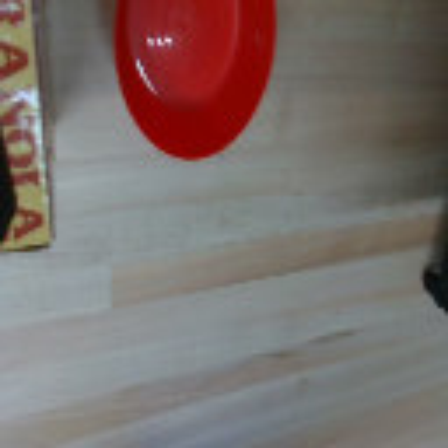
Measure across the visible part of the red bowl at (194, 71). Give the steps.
Actual size ≈ 11.3 cm
Opposite edges: (120, 80), (267, 80)
Size in pixels = 267 − 120 = 147 px
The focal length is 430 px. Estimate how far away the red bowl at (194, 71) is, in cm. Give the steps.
Distance from the camera = focal length × actual size / size in pixels = 430 × 11.3 / 147 = 33.1 cm
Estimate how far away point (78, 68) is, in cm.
31.7
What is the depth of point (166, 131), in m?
0.33
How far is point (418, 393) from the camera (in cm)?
60.7
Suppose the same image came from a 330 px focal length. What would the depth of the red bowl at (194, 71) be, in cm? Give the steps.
Distance from the camera = focal length × actual size / size in pixels = 330 × 11.3 / 147 = 25.4 cm
